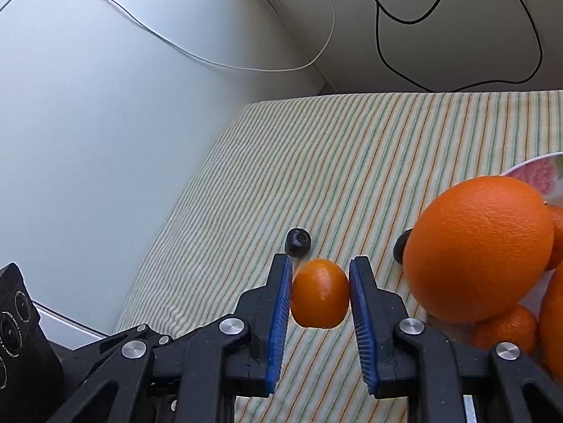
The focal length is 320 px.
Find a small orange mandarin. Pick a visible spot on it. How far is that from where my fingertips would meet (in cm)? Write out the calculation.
Where the fingertips would meet: pixel (319, 272), depth ≈ 12.9 cm
Small orange mandarin: pixel (320, 293), depth ≈ 10.7 cm
Forward = object depth - fingertip depth = 10.7 - 12.9 = -2.2 cm
Right of the fingertips ≈ 0.0 cm
Down from the fingertips ≈ 0.1 cm
Straight-line distance = √(forward² + right² + down²) = √((-2.2)² + 0.0² + 0.1²) = 2.2 cm
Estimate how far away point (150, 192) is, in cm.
41.6
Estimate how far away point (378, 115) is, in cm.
31.7
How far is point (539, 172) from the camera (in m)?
0.17
